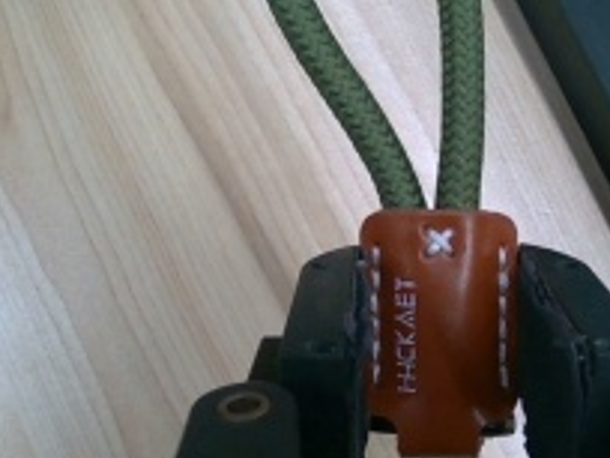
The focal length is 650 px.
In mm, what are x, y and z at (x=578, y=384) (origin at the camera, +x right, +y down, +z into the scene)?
(32, 18, 71)

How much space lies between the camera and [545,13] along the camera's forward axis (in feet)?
0.72

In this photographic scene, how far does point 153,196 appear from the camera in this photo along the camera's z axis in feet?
0.78

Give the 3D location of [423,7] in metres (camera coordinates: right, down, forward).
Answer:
(0.044, -0.081, 0.239)

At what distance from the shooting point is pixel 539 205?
0.22 m

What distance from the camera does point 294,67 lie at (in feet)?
0.79

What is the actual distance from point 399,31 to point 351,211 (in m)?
0.07

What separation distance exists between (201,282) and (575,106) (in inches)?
5.71

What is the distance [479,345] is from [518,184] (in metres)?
0.15

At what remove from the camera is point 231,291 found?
0.751 feet

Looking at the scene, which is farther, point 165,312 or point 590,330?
point 165,312

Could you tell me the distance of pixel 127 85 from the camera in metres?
0.24

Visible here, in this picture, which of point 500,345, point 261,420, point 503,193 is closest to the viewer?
point 261,420

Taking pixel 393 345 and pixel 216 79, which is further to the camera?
pixel 216 79

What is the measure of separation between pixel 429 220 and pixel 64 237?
177mm

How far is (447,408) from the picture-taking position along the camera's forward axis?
9.2 centimetres

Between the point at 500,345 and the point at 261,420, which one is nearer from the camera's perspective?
the point at 261,420

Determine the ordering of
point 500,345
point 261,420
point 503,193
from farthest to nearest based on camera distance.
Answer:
point 503,193 > point 500,345 > point 261,420

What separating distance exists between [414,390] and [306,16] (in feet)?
0.19

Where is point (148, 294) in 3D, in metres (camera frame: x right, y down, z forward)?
(-0.053, 0.023, 0.232)

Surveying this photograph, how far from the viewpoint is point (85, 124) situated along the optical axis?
0.800 ft

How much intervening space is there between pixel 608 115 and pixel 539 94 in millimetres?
30

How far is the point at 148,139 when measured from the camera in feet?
0.79
